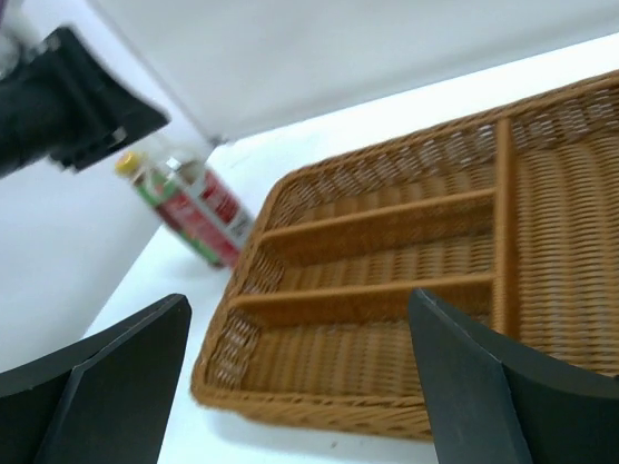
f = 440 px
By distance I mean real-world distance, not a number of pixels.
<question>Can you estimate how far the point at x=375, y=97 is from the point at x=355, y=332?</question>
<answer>roughly 431 mm</answer>
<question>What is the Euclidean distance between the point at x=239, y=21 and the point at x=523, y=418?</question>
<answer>About 738 mm.</answer>
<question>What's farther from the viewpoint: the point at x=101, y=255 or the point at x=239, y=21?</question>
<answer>The point at x=101, y=255.</answer>
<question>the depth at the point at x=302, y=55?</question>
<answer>The depth is 705 mm.</answer>
